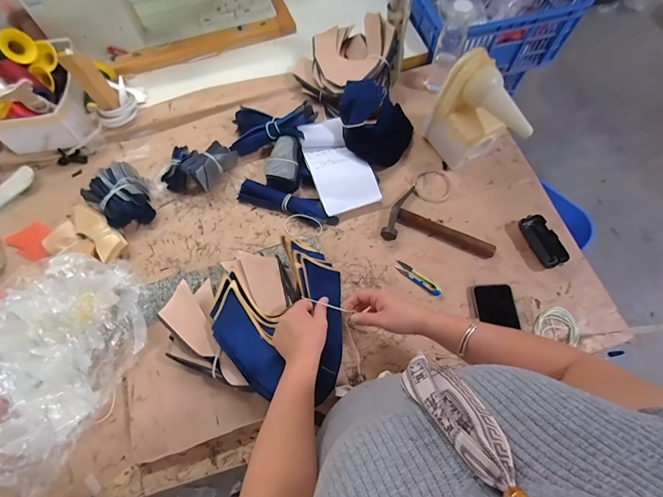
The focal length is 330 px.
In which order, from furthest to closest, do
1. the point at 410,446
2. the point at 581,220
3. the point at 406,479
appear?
the point at 581,220 > the point at 410,446 > the point at 406,479

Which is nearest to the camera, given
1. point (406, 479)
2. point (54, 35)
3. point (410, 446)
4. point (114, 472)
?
point (406, 479)

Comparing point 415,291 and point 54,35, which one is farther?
point 54,35

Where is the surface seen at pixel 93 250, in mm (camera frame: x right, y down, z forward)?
(-483, 5, 667)

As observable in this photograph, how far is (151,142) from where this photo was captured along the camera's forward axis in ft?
2.610

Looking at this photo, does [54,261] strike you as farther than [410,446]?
Yes

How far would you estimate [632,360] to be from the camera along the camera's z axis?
1.385m

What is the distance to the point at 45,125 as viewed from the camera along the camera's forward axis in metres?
0.717

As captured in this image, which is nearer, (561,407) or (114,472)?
(561,407)

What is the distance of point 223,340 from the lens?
1.738 feet

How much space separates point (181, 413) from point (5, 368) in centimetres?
32.1

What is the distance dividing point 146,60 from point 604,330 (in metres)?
1.209

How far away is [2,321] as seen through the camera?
0.591 meters

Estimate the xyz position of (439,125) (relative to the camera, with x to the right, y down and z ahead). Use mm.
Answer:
(228, -260, 699)

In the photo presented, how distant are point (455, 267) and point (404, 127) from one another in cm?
35.0

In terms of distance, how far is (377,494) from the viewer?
0.685 ft

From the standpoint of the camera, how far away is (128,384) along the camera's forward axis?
574 mm

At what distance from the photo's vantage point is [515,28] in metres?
0.854

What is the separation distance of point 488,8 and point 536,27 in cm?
14.6

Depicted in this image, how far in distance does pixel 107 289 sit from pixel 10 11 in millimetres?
711

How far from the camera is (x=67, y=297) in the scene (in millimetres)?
572

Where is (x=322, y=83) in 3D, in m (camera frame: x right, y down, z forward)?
(-0.022, -0.387, 0.772)

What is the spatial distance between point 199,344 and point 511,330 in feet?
1.564
